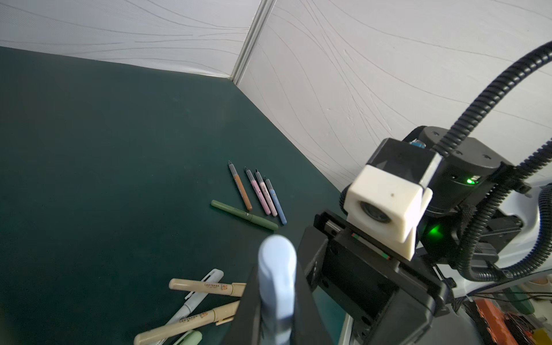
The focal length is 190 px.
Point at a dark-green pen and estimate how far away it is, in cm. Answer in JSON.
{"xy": [265, 223], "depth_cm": 37.6}
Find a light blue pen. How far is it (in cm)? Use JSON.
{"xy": [267, 181], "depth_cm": 46.5}
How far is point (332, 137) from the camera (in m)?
0.67
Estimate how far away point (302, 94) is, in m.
0.69
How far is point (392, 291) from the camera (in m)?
0.13
